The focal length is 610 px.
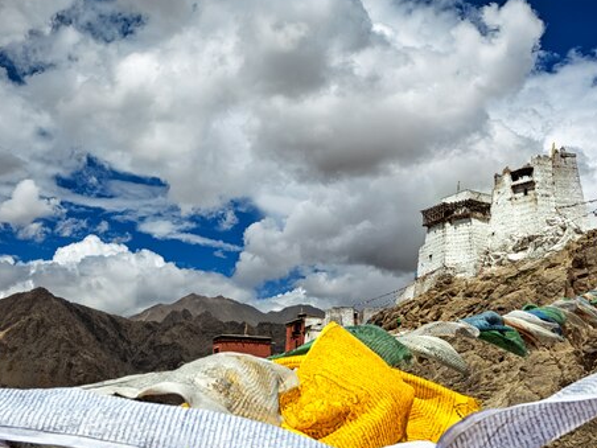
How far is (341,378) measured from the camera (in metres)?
3.82

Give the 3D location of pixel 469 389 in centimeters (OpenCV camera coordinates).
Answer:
(410, 397, 1481)

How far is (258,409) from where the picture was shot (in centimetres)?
339

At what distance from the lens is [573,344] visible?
14.5 m

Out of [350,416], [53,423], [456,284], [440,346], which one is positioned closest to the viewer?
[53,423]

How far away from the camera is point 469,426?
90.9 inches

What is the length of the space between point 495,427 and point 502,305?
1874 cm

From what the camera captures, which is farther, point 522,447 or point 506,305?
point 506,305

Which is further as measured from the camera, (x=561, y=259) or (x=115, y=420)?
(x=561, y=259)

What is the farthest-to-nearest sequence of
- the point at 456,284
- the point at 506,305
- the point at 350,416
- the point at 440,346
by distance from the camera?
the point at 456,284 → the point at 506,305 → the point at 440,346 → the point at 350,416

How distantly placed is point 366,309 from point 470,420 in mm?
43765

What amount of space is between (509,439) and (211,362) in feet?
5.80

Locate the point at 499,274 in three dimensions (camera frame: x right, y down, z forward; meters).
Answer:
(9.19, 2.30, 28.36)

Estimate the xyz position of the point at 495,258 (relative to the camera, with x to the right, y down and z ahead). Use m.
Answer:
(14.20, 2.49, 44.70)

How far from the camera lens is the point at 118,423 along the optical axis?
229 centimetres

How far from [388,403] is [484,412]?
1509mm

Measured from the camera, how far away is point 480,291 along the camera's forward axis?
23.9 meters

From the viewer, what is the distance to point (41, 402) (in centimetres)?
235

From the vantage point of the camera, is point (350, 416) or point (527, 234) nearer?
point (350, 416)

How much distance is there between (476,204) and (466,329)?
43.4 metres

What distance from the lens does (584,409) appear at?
93.7 inches

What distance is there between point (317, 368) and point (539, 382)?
11.8 meters

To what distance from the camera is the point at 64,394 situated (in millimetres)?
2417
